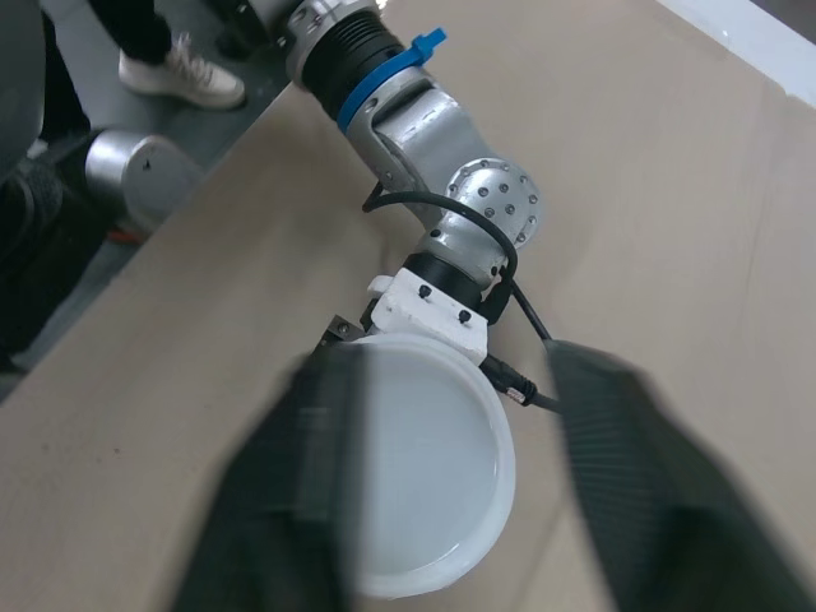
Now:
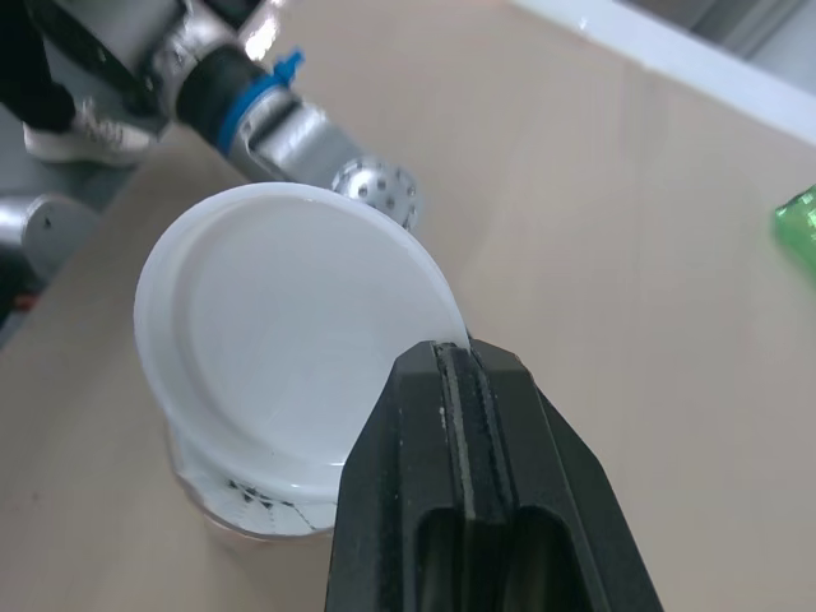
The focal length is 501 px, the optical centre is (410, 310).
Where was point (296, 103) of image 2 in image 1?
[429, 84]
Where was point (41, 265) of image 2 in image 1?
[136, 206]
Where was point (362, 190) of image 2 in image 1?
[483, 189]
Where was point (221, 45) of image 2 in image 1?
[361, 7]
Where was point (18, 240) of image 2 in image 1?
[118, 178]
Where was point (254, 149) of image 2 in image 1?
[376, 126]
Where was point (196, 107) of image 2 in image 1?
[325, 73]
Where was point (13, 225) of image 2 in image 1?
[115, 162]
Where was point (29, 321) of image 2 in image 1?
[125, 266]
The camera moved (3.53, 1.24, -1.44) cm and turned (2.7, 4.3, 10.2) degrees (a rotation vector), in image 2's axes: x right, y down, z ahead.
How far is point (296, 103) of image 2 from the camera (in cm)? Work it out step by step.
Match in image 1: (429, 84)
Lens distortion: small
Without the rotation = (429, 84) rotated by (-2.7, -4.3, -10.2) degrees = (354, 115)
Disparity in x = 354 - 296 = 58 px
Pixels from centre = 354 - 410 = -56 px
Depth = (focal length × move right - pixels from centre × move ahead) / disparity = (501 × 3.53 - (-56) × (-1.44)) / 58 = (1768.53 - 80.64) / 58 = 1687.89 / 58 = 29.1 cm
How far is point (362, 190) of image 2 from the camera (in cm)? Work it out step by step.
Match in image 1: (483, 189)
Lens distortion: small
Without the rotation = (483, 189) rotated by (-2.7, -4.3, -10.2) degrees = (425, 207)
Disparity in x = 425 - 362 = 63 px
Pixels from centre = 425 - 410 = 15 px
Depth = (focal length × move right - pixels from centre × move ahead) / disparity = (501 × 3.53 - 15 × (-1.44)) / 63 = (1768.53 - (-21.6)) / 63 = 1790.13 / 63 = 28.4 cm
